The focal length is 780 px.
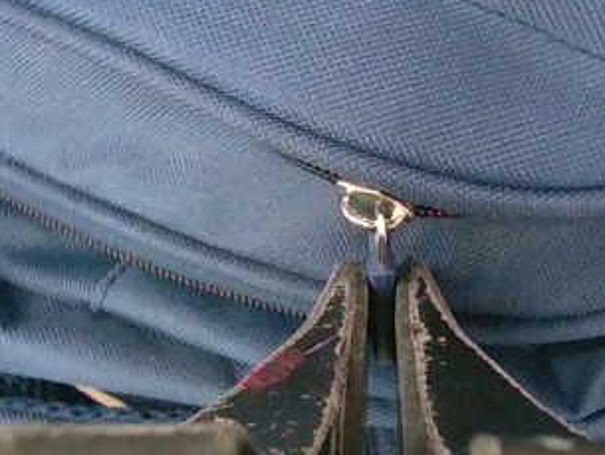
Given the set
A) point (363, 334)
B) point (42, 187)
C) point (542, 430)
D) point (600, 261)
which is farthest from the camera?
point (42, 187)

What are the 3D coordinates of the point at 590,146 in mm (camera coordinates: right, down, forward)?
(43, -12, 110)

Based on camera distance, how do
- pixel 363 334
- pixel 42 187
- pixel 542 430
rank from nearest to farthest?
pixel 542 430 → pixel 363 334 → pixel 42 187

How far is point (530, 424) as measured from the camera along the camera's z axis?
3.01 inches

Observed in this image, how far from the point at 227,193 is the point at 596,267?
0.210ft

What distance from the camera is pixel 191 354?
158mm

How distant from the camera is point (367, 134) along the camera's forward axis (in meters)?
0.114

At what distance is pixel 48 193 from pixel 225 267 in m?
0.037

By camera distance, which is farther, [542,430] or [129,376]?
[129,376]

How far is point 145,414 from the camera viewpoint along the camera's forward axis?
0.563 ft

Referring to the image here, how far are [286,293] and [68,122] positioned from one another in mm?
49

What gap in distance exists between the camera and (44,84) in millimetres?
140

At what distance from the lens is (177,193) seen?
140 mm

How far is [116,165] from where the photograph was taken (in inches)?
5.60

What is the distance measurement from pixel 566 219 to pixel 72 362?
3.97 inches

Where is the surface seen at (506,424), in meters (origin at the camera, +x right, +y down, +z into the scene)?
(0.020, 0.020, 0.077)

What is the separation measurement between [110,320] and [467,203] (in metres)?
0.081

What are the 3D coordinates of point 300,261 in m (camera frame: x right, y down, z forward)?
(0.000, 0.006, 0.140)

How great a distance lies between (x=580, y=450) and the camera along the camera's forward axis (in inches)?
1.32

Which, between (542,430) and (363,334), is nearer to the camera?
(542,430)

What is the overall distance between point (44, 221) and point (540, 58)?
0.103 meters

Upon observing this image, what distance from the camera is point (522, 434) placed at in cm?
7.4

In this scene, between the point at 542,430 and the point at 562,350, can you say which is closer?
the point at 542,430
